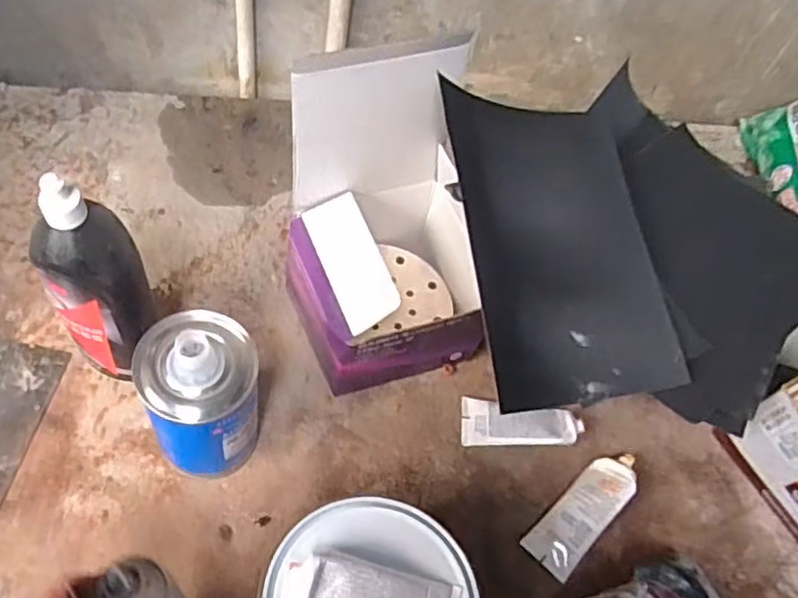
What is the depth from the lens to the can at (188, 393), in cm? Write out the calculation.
Opposite edges: (197, 309), (197, 477)
True size parallel to the image plane ≈ 14.8 cm
Size in pixels = 477 − 309 = 168 px
Focal length ≈ 660 px
Distance from the camera = focal length × true size ÷ size in pixels = 660 × 14.8 ÷ 168 = 58.1 cm
